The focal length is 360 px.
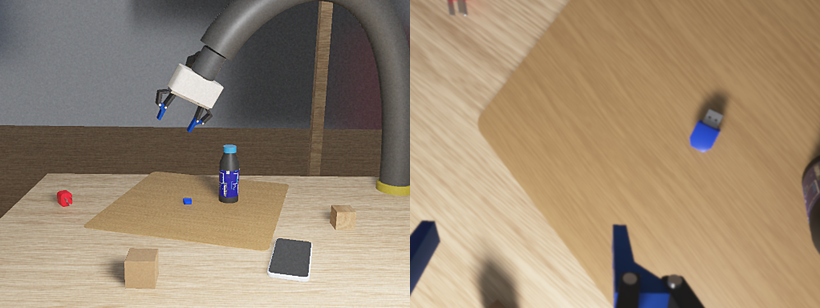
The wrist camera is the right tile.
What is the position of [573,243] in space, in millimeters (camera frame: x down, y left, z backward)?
(95, 44, -383)

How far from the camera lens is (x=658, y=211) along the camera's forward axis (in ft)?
1.101

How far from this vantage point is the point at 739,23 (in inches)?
10.82

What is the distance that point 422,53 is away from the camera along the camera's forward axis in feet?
1.338

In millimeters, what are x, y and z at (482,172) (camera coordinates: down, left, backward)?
(22, 154, -414)

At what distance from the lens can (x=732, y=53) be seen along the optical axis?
281 millimetres

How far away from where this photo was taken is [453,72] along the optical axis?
396mm

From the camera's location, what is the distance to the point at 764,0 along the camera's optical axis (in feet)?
0.870

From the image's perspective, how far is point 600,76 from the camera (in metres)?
0.328

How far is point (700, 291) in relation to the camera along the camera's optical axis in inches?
13.29

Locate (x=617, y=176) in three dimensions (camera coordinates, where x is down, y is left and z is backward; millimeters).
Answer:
(21, -2, -344)

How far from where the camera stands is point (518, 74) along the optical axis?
361 mm
